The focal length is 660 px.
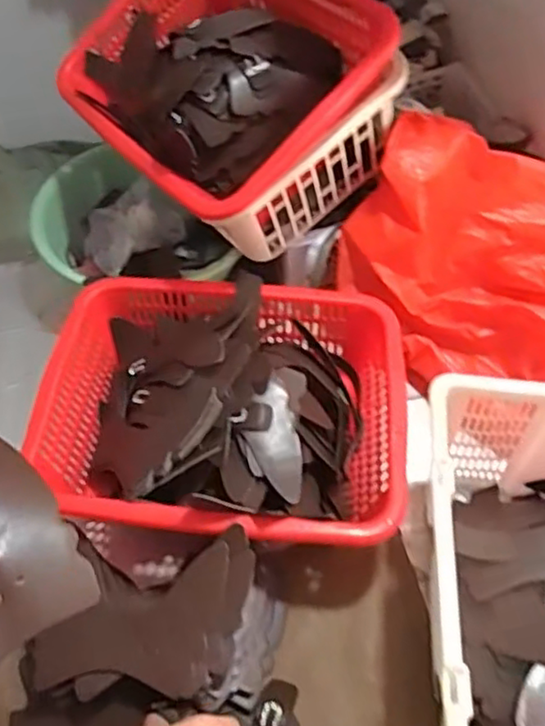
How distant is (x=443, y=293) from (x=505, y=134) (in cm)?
28.4

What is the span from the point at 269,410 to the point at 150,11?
0.603 m

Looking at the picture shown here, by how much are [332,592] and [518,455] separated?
252 mm

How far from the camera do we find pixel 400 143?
76.0cm

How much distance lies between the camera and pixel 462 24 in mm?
1024

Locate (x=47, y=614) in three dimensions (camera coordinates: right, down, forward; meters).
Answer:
(-0.138, 0.152, 0.405)

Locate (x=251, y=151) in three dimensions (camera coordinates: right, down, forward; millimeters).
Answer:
(-27, -261, 784)

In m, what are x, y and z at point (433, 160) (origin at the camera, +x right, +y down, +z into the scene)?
(0.187, -0.238, 0.759)

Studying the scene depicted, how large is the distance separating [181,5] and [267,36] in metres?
0.210

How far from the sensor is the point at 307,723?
64.9 centimetres

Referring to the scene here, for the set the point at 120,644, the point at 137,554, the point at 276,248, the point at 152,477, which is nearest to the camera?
the point at 120,644

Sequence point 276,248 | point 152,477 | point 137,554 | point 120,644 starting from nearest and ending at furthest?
1. point 120,644
2. point 152,477
3. point 137,554
4. point 276,248

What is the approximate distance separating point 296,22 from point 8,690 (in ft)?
2.681

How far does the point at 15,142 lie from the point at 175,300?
1.294 meters

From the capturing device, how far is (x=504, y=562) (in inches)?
26.29

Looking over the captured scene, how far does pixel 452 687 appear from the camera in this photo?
0.505m

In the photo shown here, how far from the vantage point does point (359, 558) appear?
737mm

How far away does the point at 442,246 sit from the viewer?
79.4cm

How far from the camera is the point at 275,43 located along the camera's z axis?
761mm

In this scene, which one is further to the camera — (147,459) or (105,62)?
(105,62)

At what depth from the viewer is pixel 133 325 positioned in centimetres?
83.8

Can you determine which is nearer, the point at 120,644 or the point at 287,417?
the point at 120,644

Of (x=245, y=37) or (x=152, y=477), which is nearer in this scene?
(x=152, y=477)
